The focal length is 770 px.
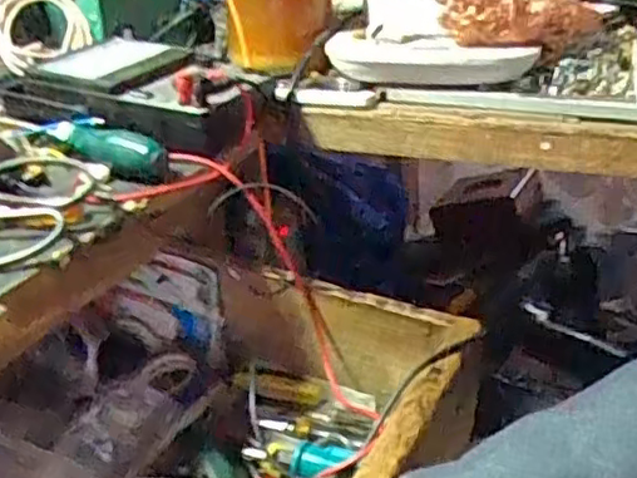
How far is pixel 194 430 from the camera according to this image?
0.54 meters

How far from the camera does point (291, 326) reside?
22.50 inches

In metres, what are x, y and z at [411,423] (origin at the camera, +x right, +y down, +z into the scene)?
(0.052, 0.102, 0.426)

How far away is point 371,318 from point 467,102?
0.18 m

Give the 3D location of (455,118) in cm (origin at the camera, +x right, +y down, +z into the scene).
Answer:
(10.2, -9.0, 57.6)

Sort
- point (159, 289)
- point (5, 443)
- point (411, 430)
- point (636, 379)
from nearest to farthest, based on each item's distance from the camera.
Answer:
point (636, 379)
point (411, 430)
point (5, 443)
point (159, 289)

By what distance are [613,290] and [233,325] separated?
511mm

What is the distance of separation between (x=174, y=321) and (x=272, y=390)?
92 millimetres

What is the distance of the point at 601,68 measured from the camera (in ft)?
1.95

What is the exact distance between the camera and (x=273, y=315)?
0.57 meters

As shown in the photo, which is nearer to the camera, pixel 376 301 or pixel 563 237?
pixel 376 301

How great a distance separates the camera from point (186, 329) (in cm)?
59.2

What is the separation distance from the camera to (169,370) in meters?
0.56

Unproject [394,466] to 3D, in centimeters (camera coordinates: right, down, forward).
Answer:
(4.0, 11.8, 40.0)

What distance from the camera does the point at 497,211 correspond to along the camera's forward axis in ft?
3.23

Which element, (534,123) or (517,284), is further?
(517,284)

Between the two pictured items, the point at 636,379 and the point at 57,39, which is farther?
the point at 57,39

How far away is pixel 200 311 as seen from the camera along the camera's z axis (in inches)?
23.08

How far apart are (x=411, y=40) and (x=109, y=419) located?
1.218 ft

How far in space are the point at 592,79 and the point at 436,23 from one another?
0.422 ft

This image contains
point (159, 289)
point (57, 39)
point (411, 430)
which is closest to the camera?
point (411, 430)

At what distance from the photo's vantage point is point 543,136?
55.2 cm

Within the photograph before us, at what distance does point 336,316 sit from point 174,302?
13.0cm
